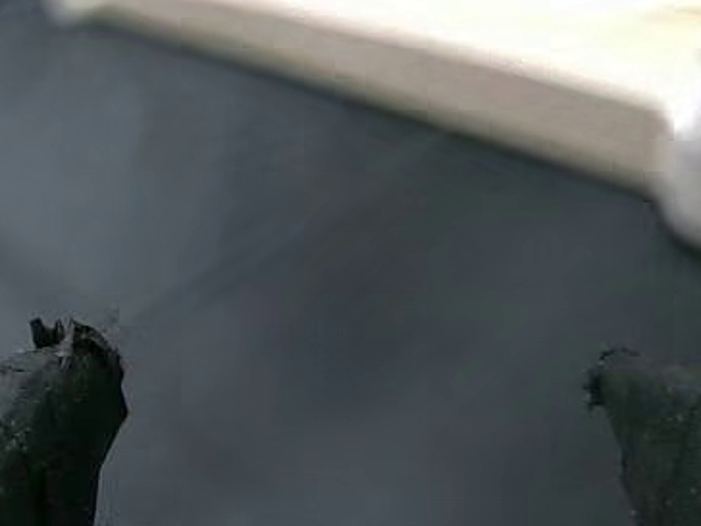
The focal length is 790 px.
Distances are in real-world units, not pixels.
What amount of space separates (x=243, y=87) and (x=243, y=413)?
21.5 centimetres

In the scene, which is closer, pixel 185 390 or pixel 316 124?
pixel 185 390

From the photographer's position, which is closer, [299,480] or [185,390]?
[299,480]

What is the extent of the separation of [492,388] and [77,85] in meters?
0.314

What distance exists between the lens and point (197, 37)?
0.455 metres

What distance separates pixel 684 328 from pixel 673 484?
13.6 cm

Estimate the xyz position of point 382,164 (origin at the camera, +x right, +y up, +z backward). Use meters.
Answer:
(0.012, 0.038, -0.310)

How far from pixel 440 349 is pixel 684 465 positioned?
5.43 inches

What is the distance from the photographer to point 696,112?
23.5cm

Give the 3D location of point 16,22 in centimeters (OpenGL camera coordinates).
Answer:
(-23.3, 16.8, -54.0)

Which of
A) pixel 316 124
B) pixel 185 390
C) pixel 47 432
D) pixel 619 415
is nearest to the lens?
pixel 47 432

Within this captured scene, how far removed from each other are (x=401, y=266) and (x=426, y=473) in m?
0.082

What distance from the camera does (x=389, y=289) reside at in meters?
0.249

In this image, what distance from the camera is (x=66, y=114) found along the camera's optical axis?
39.8 centimetres

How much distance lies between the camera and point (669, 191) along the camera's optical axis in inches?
9.85

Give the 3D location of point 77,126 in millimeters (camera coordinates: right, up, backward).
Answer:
(-135, 68, -385)

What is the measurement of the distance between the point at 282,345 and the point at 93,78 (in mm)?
262

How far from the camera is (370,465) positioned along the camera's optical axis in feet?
0.643

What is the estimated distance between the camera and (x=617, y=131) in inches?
10.85

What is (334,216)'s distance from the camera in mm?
287

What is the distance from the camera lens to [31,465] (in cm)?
7.5

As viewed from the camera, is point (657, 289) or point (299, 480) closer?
point (299, 480)

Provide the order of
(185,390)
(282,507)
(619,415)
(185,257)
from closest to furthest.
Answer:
(619,415), (282,507), (185,390), (185,257)
